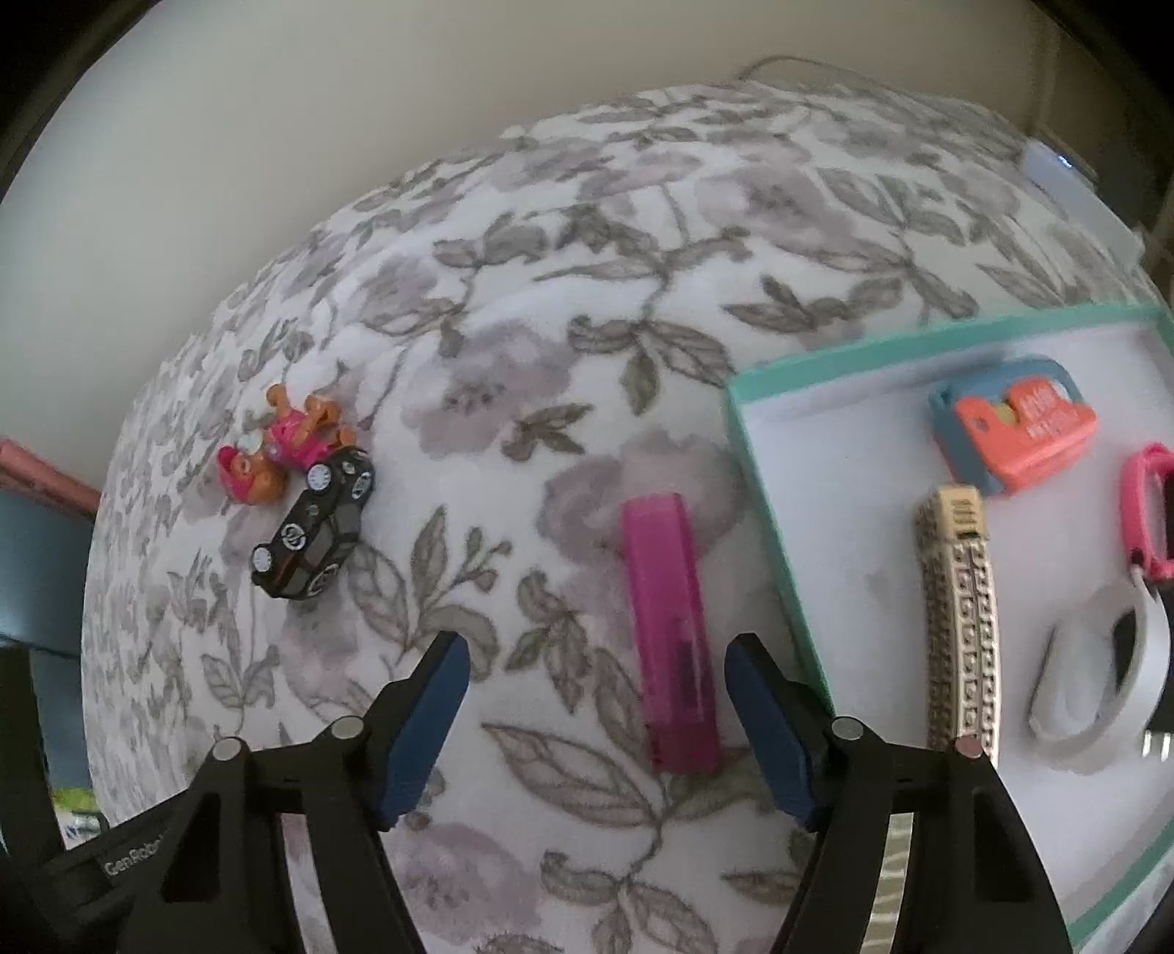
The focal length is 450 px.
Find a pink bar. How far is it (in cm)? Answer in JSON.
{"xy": [670, 632], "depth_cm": 12.0}
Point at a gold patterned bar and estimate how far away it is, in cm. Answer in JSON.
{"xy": [958, 617], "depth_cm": 8.4}
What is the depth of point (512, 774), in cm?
12.6
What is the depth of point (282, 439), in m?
0.17
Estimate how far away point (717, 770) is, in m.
0.11
